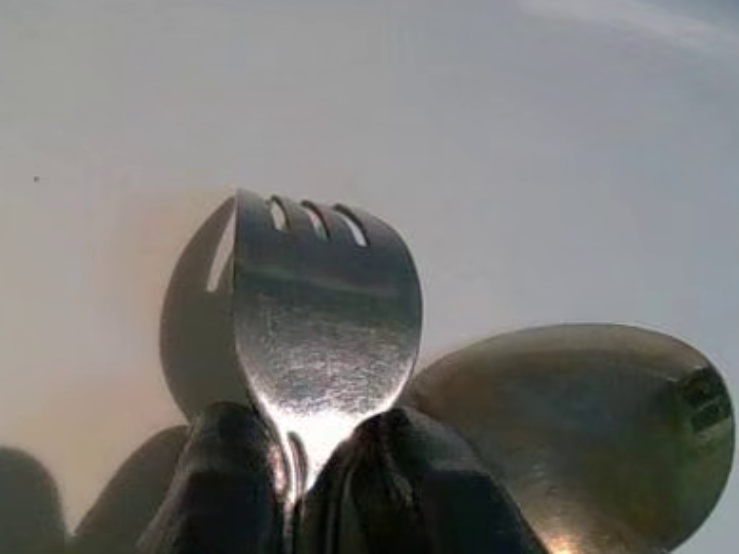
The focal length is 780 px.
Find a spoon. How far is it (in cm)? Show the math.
Pixel: (599, 424)
Opposite edges: (511, 332), (696, 530)
Apparent span = √((696 - 511)² + (530 - 332)²) = 271 px
True span ≈ 3.9 cm
Depth = focal length · true span / apparent span = 780 · 3.9 / 271 = 11.2 cm
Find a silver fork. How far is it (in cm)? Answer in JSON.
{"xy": [325, 276], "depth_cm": 11.2}
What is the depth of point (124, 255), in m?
0.131
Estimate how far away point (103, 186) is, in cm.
14.0
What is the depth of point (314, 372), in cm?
10.3
